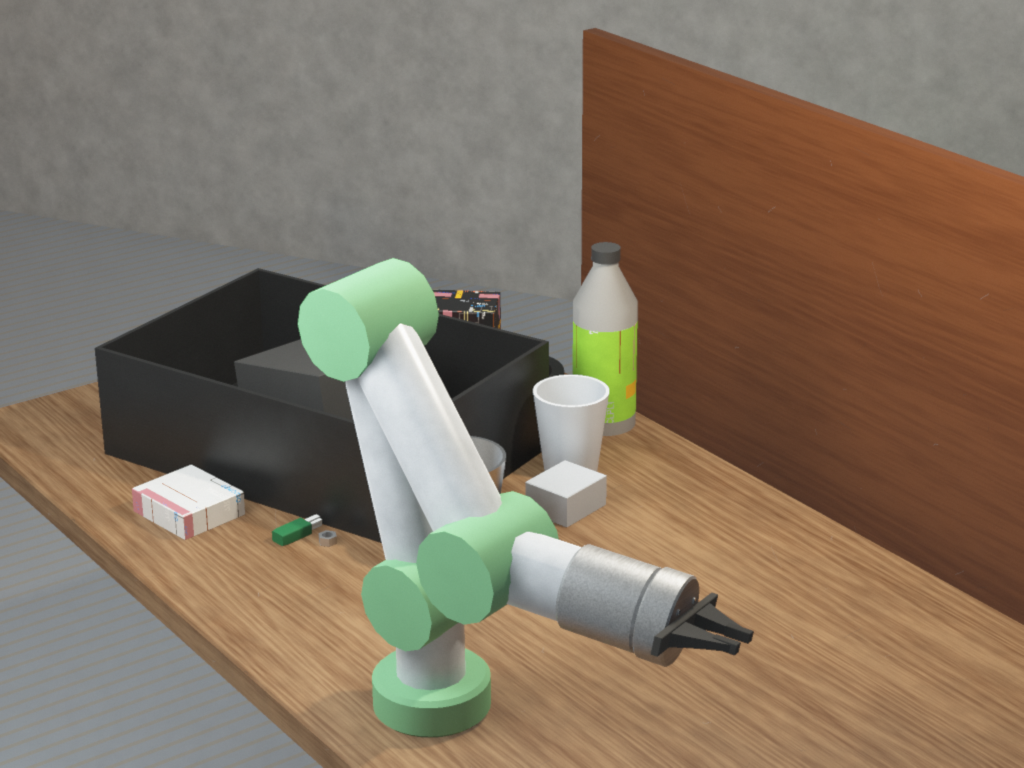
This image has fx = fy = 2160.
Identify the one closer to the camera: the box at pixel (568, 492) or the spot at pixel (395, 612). The spot at pixel (395, 612)
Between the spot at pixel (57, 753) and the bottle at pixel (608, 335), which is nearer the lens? The bottle at pixel (608, 335)
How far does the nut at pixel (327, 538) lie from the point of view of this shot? Roughly 205 centimetres
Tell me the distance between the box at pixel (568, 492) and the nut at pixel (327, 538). Roughly 24 centimetres
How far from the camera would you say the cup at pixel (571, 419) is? Roughly 213 centimetres
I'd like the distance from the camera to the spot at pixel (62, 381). Roughly 442 centimetres
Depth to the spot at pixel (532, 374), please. Roughly 218 centimetres
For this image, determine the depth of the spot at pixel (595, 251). Roughly 221 centimetres
